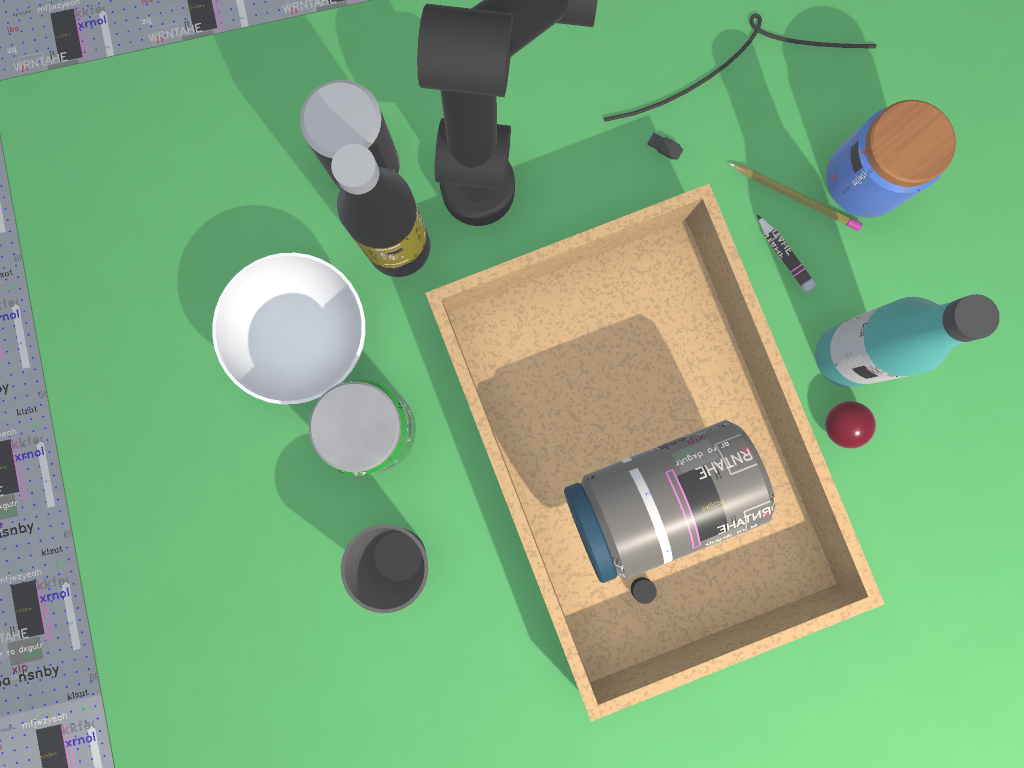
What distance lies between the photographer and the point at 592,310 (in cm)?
82.1

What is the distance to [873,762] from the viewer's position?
79.0 centimetres

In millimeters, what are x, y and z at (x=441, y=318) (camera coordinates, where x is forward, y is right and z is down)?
(748, -60, -55)

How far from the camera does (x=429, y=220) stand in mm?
831

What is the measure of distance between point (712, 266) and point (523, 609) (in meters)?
0.355

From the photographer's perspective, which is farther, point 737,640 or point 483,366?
point 483,366

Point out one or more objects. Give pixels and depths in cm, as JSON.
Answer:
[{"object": "USB stick", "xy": [665, 146], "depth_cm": 82.6}]

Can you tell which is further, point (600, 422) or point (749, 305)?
point (600, 422)

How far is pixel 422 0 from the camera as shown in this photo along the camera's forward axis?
848 mm

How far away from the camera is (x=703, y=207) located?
2.501 feet

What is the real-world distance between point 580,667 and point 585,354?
0.906 ft

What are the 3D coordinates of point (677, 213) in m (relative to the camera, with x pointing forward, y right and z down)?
(0.777, 0.146, -0.150)

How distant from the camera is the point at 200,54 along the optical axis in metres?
0.845

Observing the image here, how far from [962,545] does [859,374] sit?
0.203 metres

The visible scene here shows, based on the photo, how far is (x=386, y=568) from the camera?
0.802m

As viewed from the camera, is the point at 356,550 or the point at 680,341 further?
the point at 680,341

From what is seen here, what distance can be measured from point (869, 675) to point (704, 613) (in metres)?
0.158

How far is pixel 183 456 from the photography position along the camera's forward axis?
2.672 feet
